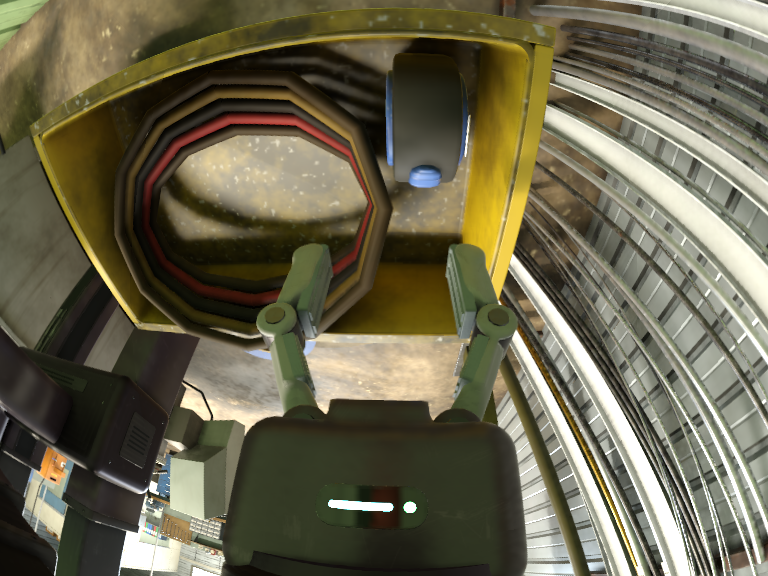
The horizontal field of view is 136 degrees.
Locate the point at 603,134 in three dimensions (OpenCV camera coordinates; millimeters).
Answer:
(455, -318, 508)

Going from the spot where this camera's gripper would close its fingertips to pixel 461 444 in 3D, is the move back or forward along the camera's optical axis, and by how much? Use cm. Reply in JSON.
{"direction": "back", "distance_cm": 6.6}

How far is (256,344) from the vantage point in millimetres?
208

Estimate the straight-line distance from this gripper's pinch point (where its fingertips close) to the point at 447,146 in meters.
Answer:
0.066

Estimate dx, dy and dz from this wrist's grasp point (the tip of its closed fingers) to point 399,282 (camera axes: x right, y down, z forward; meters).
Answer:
(0.011, 0.001, 0.135)

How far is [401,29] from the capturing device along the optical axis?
9.3 centimetres

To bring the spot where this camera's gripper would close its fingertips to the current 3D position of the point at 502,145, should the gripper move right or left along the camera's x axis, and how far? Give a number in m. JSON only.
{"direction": "right", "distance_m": 0.057}

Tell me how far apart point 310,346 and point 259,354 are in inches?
2.74

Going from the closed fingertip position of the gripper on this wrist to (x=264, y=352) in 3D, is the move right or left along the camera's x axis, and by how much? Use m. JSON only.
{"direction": "left", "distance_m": 0.136}

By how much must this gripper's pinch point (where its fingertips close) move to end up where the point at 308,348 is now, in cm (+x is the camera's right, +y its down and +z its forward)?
(-8.2, 7.0, 21.1)

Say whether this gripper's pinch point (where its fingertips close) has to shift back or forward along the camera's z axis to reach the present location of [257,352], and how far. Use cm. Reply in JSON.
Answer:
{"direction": "forward", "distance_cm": 22.3}

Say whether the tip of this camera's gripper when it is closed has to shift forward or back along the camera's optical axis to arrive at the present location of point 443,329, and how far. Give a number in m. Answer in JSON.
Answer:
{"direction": "forward", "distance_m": 0.100}

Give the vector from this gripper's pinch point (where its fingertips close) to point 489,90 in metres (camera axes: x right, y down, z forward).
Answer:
(0.057, -0.105, 0.031)

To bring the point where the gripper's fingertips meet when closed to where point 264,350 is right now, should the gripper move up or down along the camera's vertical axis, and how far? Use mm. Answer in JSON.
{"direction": "down", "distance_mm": 76}

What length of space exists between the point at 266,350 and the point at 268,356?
12 mm

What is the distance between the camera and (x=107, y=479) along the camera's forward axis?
289 mm

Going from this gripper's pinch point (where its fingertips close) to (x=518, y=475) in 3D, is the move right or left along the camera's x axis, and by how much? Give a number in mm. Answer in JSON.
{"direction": "right", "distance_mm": 24}

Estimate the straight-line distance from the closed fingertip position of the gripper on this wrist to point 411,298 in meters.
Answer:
0.124

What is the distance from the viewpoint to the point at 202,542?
317.6 centimetres
